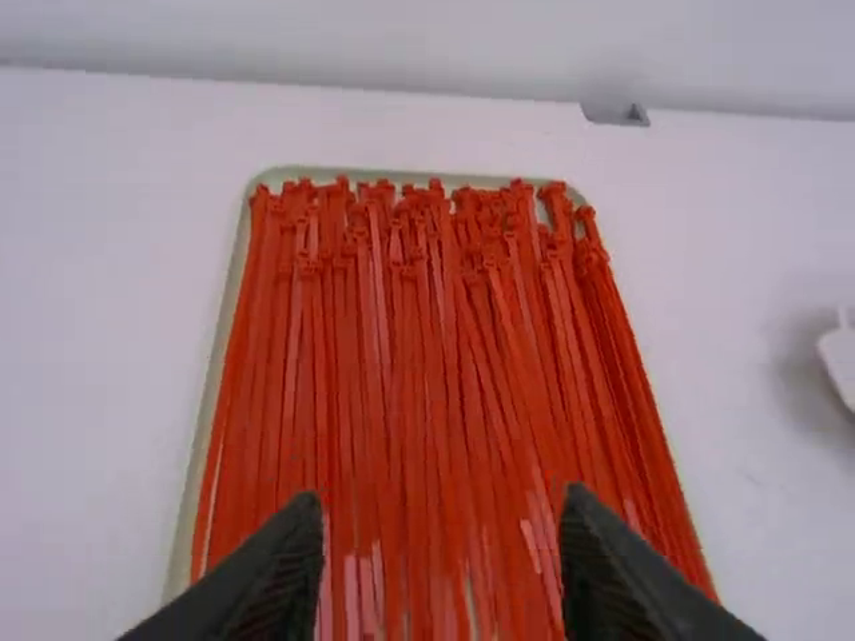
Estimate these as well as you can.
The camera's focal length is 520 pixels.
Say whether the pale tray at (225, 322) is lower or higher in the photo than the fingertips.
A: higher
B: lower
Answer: A: higher
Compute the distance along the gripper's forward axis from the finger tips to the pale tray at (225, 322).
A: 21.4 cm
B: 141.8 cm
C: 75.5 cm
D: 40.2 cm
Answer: A: 21.4 cm
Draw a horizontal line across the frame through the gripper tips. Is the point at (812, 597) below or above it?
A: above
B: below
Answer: B: below
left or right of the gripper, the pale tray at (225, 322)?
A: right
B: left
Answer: B: left
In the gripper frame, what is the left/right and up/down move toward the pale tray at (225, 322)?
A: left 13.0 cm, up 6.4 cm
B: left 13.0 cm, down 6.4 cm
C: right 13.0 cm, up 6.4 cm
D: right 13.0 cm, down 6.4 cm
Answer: B: left 13.0 cm, down 6.4 cm
